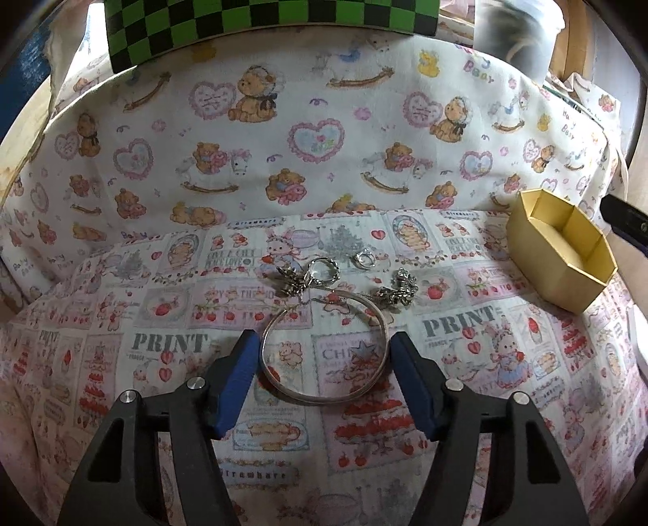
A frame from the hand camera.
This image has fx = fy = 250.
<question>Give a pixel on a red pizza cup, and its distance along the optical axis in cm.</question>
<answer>not in the image</answer>
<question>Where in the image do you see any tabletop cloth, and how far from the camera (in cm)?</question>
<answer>[122, 364], 11 centimetres</answer>
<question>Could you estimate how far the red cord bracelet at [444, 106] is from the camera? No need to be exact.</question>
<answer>not found</answer>
